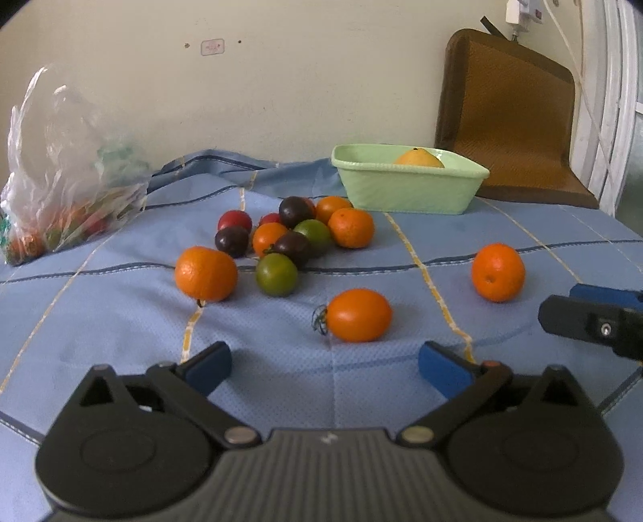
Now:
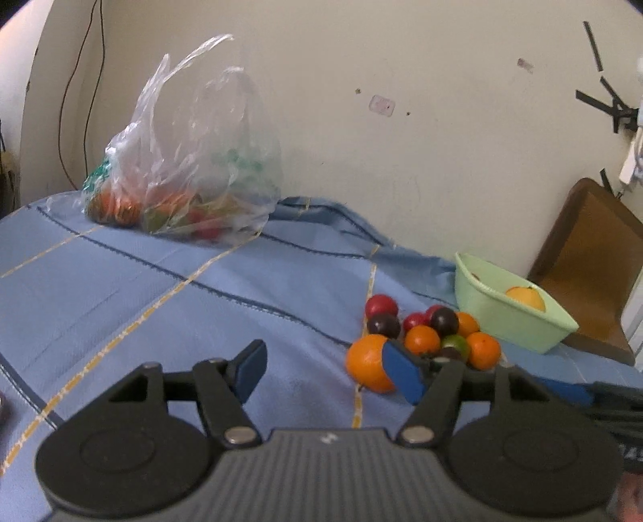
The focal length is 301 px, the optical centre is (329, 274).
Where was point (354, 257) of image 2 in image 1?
[224, 190]
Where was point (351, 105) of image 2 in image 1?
[185, 59]
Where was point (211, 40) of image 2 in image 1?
[34, 78]
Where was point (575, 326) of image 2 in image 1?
[483, 172]
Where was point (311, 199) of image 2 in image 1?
[184, 157]
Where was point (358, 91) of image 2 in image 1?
[186, 46]
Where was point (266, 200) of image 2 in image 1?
[138, 178]
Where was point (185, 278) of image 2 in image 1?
[74, 272]
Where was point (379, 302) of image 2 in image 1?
[227, 219]
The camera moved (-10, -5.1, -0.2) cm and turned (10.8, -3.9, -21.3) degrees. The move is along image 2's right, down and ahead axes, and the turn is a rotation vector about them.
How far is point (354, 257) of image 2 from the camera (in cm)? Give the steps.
Same point in image 1: (224, 190)
Lens distortion: too large to triangulate
Depth ≈ 36.8 cm
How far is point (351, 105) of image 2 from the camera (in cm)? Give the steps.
Same point in image 1: (185, 59)
Lens distortion: too large to triangulate
Depth ≈ 37.8 cm
